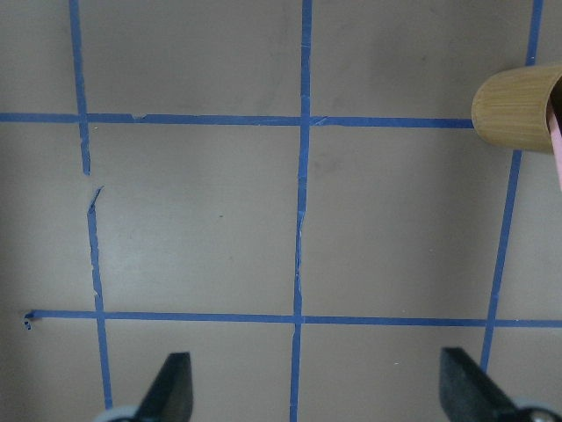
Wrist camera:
claw tip to the tan cup distance: 0.324 m.
